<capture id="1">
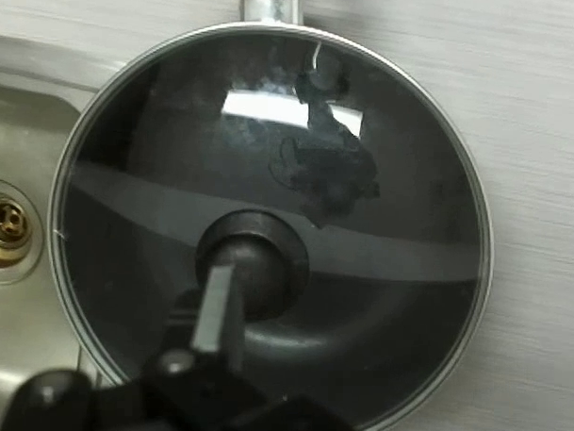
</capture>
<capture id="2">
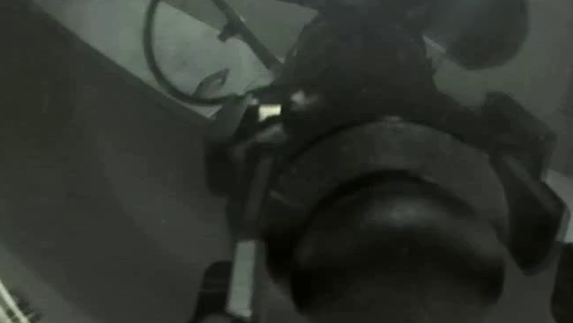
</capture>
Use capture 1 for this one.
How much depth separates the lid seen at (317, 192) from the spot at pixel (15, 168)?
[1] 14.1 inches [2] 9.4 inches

2

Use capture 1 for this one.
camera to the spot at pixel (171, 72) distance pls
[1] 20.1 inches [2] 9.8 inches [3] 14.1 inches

3

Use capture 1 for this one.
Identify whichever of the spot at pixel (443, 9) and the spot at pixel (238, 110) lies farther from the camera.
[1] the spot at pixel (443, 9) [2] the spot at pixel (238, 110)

1

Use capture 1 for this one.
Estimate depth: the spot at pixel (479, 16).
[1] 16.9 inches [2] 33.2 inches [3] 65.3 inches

1

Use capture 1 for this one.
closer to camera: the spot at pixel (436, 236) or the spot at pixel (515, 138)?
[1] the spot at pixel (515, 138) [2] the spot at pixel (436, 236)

2

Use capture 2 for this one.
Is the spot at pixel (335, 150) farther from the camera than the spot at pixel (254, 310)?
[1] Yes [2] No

1

